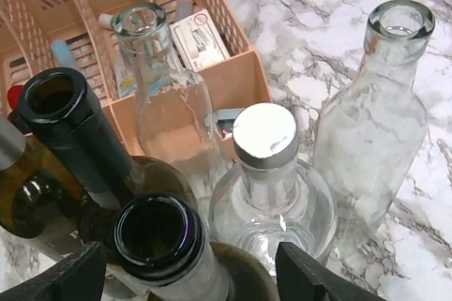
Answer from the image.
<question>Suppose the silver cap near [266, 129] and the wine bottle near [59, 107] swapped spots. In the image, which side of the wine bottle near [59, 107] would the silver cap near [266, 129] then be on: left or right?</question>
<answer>left</answer>
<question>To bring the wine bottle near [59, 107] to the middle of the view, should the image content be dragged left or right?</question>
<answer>right</answer>
